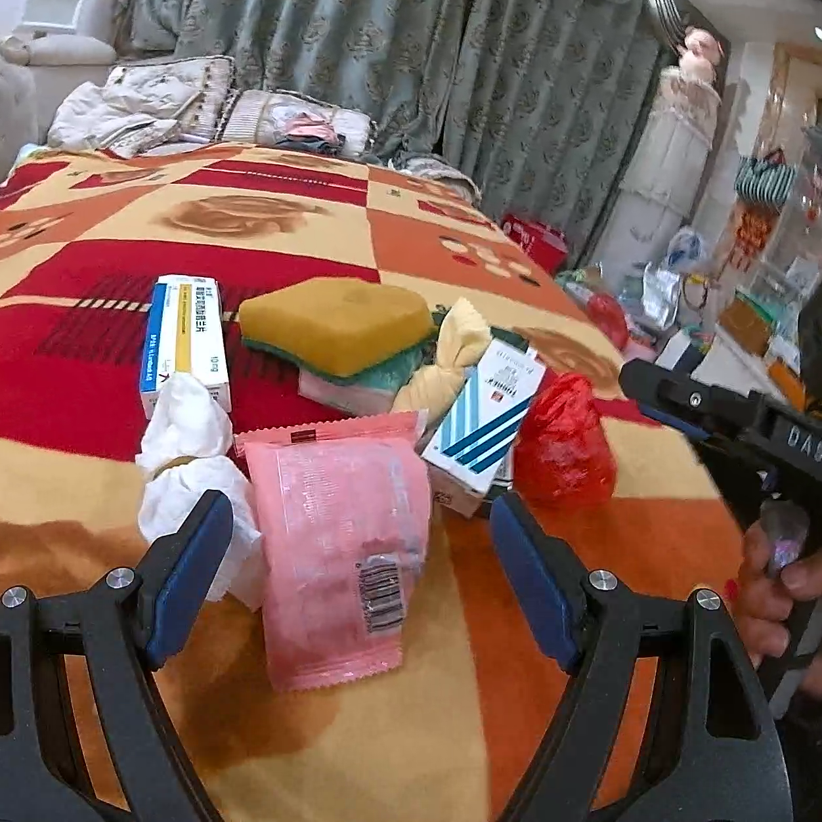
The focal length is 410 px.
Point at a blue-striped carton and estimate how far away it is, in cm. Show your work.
Position in the image: (488, 415)
Edges: (450, 408), (513, 441)
Apparent span = √((513 − 450)² + (441 − 408)²) = 71 px
Physical span ≈ 2.8 cm
Distance = focal length × physical span / apparent span = 410 × 2.8 / 71 = 16.2 cm
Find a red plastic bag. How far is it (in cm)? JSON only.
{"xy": [563, 442], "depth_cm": 16.8}
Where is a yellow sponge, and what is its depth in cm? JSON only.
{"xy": [334, 323], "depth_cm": 17.3}
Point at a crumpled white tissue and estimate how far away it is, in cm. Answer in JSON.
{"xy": [188, 467], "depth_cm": 12.2}
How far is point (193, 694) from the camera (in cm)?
9.4
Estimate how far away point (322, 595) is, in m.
0.115
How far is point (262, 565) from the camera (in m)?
0.117
